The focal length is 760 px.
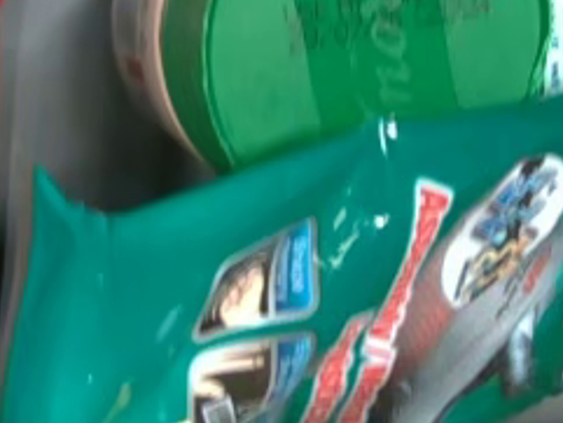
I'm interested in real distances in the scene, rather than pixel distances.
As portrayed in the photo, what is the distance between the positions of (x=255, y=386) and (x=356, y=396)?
31 millimetres

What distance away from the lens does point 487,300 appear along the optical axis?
0.495 feet

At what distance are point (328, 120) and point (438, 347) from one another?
52 mm

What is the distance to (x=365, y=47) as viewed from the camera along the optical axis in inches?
4.96

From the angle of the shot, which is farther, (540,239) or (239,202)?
(540,239)

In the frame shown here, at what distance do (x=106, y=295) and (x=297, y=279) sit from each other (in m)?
0.030

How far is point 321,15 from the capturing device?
4.81 inches

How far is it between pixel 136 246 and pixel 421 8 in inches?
2.73

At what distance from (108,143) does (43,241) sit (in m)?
0.123

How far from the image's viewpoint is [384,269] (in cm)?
11.7

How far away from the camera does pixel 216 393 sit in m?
0.109

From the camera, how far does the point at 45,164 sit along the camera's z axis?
0.644 feet

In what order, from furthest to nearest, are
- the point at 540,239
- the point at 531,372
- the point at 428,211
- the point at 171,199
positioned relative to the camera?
the point at 531,372 → the point at 540,239 → the point at 428,211 → the point at 171,199

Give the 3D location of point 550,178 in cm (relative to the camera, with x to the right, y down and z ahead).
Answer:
(4.8, -0.6, 13.5)

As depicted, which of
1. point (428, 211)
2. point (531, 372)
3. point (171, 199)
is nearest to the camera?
point (171, 199)

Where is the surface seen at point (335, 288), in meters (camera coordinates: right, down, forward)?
(0.008, 0.011, 0.112)

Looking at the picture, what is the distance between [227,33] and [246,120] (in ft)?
0.046

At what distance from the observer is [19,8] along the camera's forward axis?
0.607 feet

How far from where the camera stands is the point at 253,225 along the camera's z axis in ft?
0.316

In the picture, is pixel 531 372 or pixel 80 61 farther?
pixel 531 372

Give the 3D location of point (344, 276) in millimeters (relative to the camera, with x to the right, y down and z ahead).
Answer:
(9, 10, 112)

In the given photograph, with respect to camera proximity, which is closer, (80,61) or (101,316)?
(101,316)

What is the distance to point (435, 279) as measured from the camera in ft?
0.425
